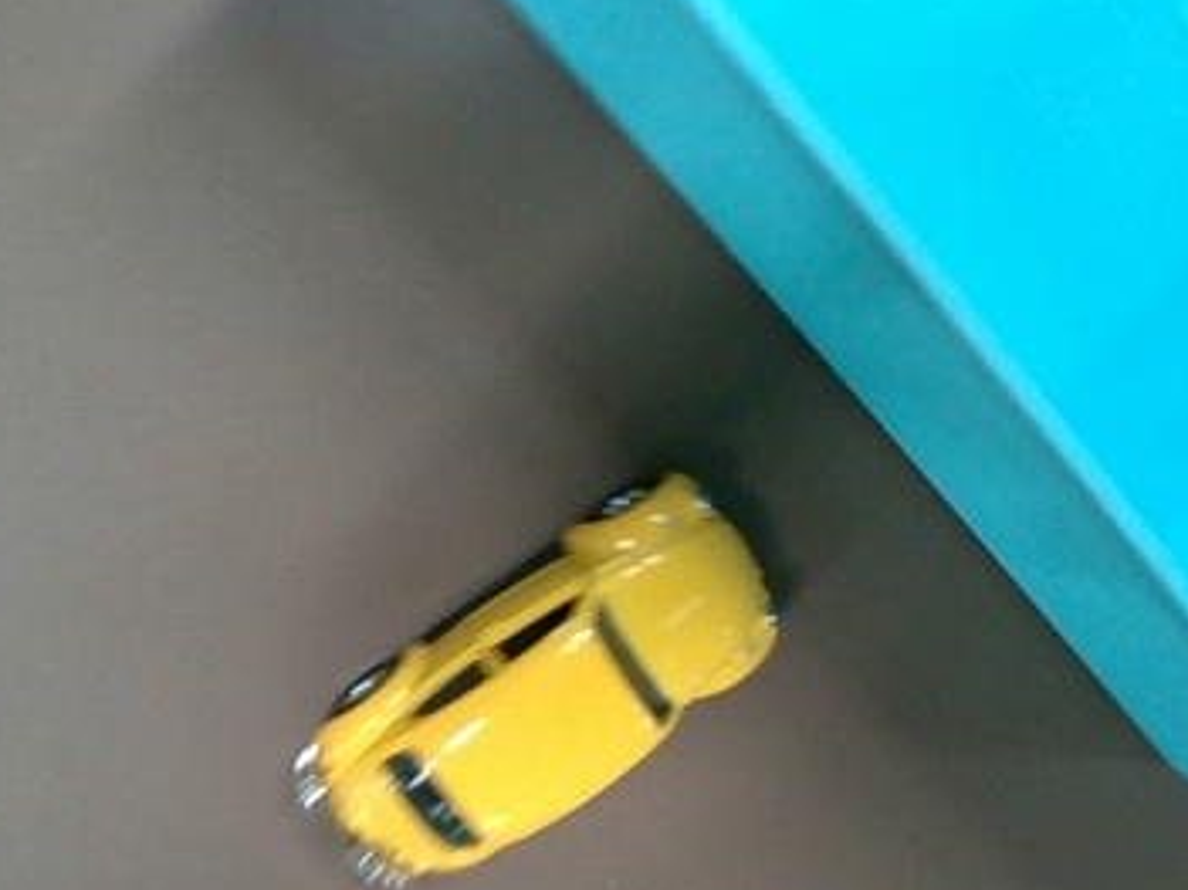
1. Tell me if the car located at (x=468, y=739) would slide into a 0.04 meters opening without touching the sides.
no
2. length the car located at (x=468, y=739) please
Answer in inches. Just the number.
4.2
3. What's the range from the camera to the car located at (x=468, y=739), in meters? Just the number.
0.271
